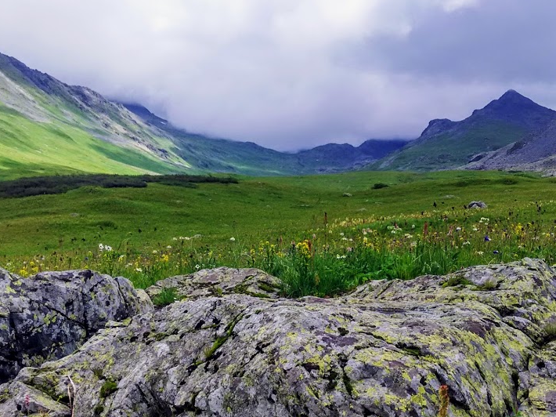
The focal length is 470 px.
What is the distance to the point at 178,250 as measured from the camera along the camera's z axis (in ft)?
68.0

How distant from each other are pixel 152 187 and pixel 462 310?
75.7 m

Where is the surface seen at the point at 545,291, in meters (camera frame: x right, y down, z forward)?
(4.15, 1.31, 7.08)

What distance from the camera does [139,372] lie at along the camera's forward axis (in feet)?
17.0

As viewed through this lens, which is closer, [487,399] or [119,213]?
[487,399]

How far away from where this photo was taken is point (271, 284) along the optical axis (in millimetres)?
9467

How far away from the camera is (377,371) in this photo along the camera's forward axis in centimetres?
427

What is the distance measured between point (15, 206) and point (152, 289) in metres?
67.5

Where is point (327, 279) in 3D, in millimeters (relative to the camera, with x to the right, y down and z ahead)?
(1030, 1492, 9527)

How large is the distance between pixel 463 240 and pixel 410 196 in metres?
54.7

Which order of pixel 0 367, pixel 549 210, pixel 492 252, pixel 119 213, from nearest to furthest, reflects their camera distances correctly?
pixel 0 367 < pixel 492 252 < pixel 549 210 < pixel 119 213

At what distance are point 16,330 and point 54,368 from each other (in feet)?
4.27

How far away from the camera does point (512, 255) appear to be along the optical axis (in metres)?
11.1

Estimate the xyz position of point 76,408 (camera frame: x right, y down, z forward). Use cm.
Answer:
(-222, 221, 500)

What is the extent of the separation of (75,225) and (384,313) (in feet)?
154

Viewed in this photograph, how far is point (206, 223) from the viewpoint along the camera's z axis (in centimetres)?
4990

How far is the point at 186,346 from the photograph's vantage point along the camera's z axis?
5.42m

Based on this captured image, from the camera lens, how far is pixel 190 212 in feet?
188

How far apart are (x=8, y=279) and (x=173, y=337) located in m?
3.50

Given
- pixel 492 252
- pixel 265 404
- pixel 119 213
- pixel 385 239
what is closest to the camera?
pixel 265 404

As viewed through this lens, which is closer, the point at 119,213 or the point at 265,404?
the point at 265,404

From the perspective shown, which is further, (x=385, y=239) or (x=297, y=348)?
(x=385, y=239)

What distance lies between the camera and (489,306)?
643cm
